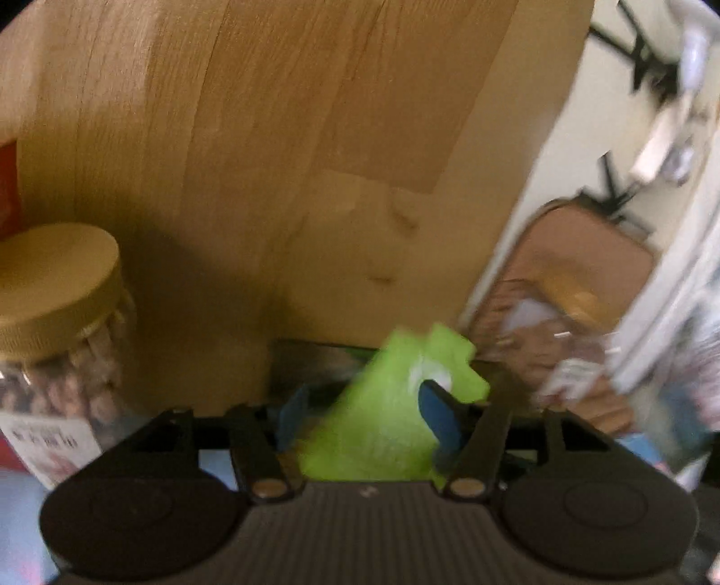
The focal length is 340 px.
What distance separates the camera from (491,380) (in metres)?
0.26

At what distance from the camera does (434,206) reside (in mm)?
246

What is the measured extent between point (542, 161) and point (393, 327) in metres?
0.21

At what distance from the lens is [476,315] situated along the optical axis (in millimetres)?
331

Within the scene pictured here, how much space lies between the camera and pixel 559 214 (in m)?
0.27

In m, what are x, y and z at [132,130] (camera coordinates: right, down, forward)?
(-0.144, -0.110, 0.145)

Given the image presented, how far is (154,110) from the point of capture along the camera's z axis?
144mm

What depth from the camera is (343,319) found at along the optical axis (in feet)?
0.95

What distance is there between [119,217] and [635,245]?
0.54 meters

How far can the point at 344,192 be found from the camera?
8.64 inches

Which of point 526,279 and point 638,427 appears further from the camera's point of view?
point 638,427

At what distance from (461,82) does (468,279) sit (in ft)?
0.58

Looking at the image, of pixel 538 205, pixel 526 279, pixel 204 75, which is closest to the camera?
pixel 204 75

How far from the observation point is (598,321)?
0.24 meters

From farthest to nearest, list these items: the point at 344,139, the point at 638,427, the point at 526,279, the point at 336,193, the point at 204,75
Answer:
the point at 638,427, the point at 526,279, the point at 336,193, the point at 344,139, the point at 204,75

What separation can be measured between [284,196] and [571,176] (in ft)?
0.86

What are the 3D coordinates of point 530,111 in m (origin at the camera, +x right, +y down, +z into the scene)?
(0.129, -0.157, 0.208)

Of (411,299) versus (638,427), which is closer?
(411,299)

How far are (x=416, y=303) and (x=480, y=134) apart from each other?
15.8cm

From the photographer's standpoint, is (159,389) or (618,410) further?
(618,410)

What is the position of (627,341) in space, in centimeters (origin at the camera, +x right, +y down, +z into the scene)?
(47.4, 5.7, 47.5)

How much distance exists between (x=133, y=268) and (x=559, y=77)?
0.36 meters

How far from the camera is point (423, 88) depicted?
18.3 centimetres
